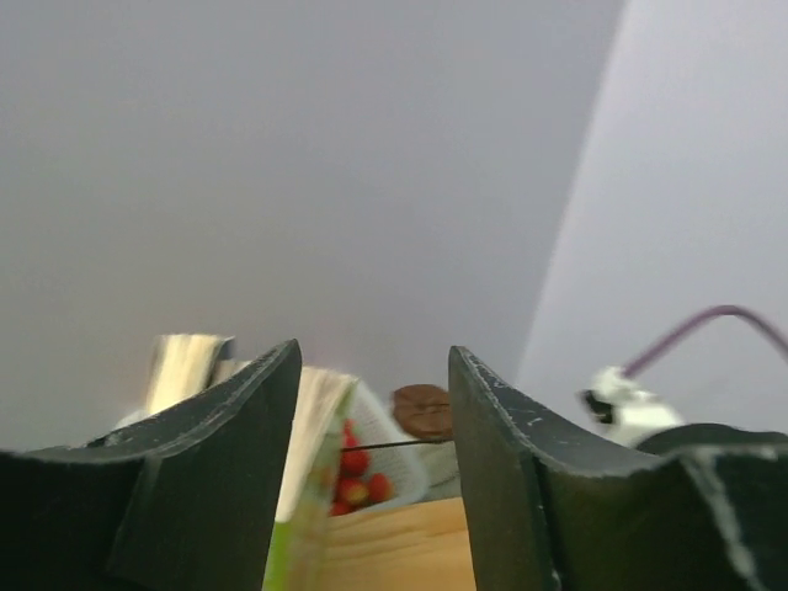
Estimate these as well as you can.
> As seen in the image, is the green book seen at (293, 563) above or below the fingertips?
below
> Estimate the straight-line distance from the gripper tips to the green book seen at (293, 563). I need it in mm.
195
